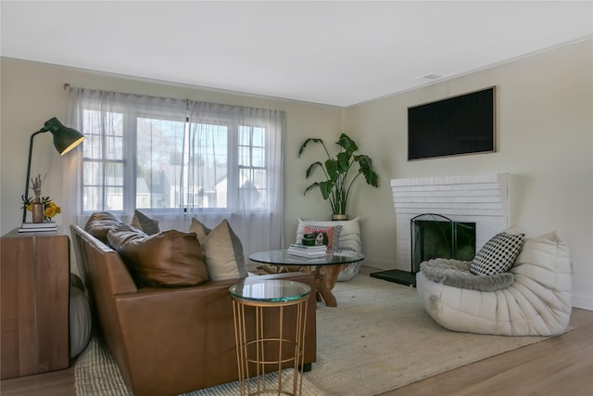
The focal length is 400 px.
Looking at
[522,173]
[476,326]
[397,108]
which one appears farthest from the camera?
[397,108]

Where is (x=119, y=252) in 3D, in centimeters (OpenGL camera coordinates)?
(-93, -29, -213)

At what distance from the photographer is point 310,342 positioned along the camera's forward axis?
2266 mm

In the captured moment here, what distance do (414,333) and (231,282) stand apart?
1.61 meters

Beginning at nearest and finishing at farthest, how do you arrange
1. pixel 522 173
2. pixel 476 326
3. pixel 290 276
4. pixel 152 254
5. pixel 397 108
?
pixel 152 254, pixel 290 276, pixel 476 326, pixel 522 173, pixel 397 108

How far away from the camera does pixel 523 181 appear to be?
4051 mm

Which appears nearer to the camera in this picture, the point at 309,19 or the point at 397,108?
the point at 309,19

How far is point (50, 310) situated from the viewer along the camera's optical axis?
2.34 metres

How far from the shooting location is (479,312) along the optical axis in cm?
290

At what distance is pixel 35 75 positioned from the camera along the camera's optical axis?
4.23 metres

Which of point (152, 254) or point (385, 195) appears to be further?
point (385, 195)

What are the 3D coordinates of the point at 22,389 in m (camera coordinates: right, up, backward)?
(-1.44, -1.00, -2.12)

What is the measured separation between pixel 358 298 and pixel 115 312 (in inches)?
103

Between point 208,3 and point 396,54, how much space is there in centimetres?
190

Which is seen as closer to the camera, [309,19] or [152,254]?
[152,254]

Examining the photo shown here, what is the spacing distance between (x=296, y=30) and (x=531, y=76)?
240 centimetres

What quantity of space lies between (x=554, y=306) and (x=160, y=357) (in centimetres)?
264

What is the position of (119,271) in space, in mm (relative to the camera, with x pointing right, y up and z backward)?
(-800, -330, -1824)

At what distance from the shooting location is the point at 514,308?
9.50 ft

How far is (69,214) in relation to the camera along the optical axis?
14.1ft

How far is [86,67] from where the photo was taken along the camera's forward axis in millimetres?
4348

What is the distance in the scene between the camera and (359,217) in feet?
18.9

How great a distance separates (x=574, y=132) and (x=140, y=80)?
4.55m
